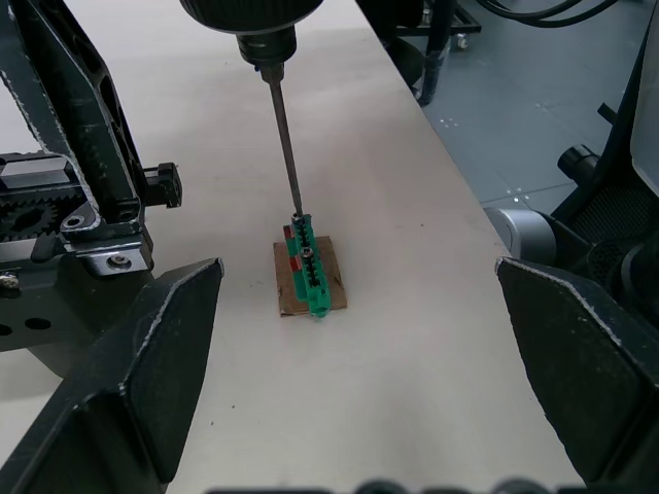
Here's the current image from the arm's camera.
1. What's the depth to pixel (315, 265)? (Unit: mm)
The camera is 167mm from pixel (315, 265).
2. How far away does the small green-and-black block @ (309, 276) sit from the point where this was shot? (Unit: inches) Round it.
Looks like 7in.
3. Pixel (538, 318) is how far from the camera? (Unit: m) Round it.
Maybe 0.08m.
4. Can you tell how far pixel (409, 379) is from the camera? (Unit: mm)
Pixel (409, 379) sits about 147mm away.
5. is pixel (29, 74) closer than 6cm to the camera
no
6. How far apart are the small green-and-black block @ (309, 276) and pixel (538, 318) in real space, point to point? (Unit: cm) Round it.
approx 10cm
